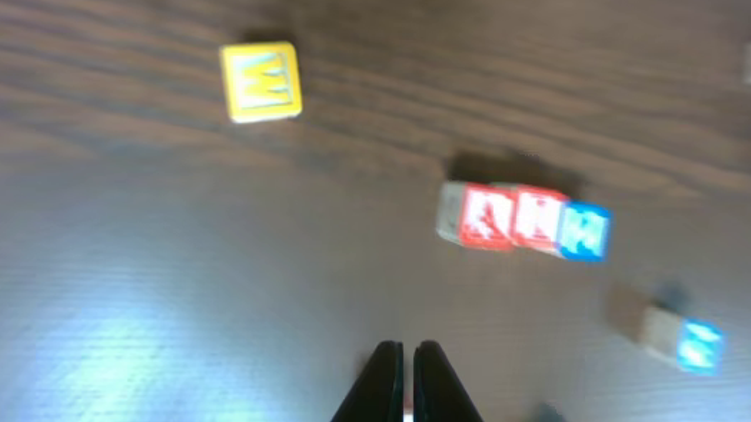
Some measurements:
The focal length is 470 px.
What width must the gripper clear to close on the block located at x=256, y=63? Tell me briefly. -> To grasp the block located at x=256, y=63, the gripper must open about 31 millimetres.
In this picture, how far from the camera is the block located at x=256, y=63? Tell me briefly. -> The depth of the block located at x=256, y=63 is 198 millimetres.
